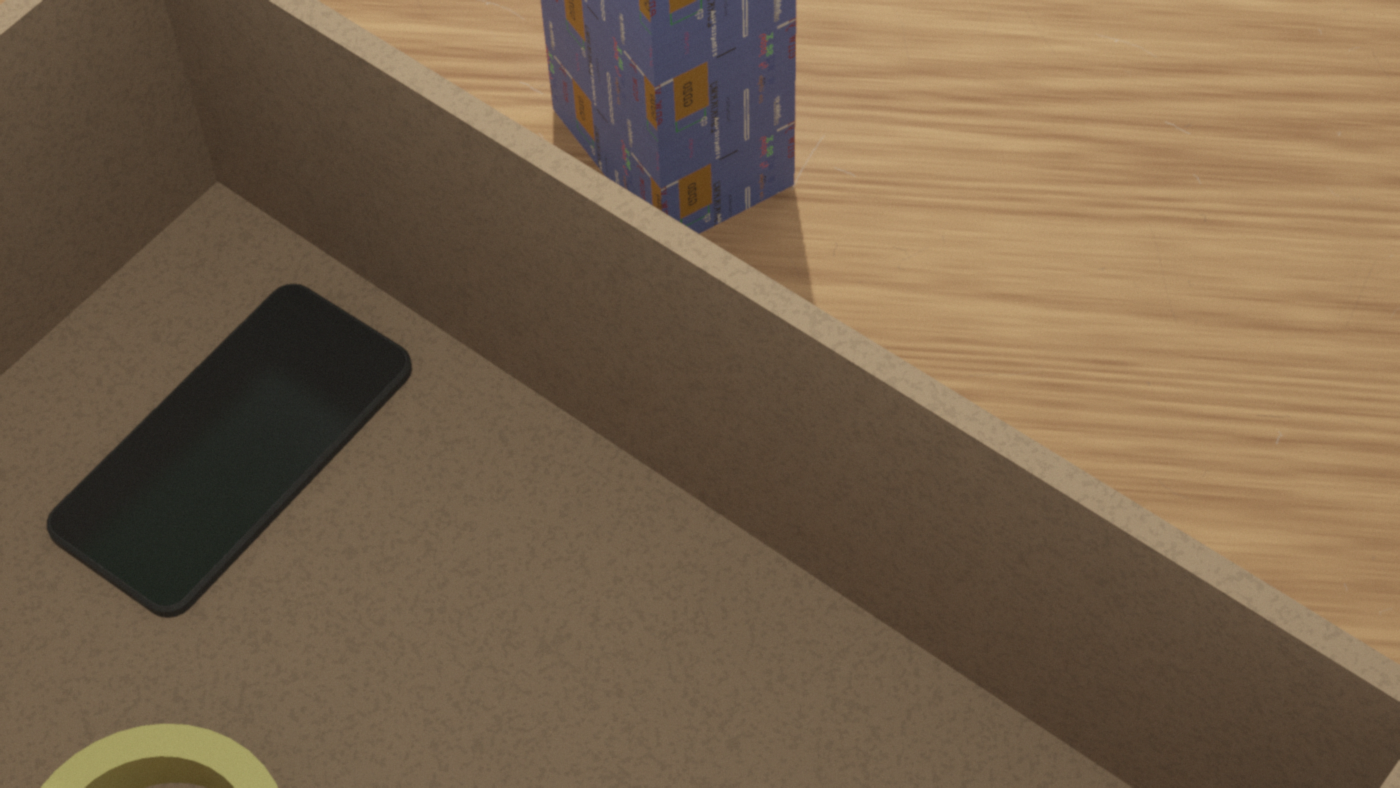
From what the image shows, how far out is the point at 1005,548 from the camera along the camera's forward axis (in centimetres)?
89.4

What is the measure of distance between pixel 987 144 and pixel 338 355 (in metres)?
0.310

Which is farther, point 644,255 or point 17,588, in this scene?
point 17,588

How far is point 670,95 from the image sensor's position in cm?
102.9

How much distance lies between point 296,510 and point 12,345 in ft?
0.492

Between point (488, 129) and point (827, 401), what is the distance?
16.4 centimetres

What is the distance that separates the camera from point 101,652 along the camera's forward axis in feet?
3.297

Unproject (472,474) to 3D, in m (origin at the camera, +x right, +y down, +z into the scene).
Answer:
(-0.095, 0.034, 1.047)

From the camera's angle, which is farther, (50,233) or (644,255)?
(50,233)

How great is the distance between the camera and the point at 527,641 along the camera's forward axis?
100.3 centimetres

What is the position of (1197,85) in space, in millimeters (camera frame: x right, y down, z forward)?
(230, -143, 1158)

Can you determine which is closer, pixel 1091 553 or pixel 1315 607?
pixel 1091 553

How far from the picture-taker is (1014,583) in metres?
0.908

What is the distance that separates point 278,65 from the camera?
100.8 centimetres

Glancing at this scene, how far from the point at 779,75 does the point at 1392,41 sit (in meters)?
0.311

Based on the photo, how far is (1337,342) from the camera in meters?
1.077

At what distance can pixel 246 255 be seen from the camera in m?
1.113

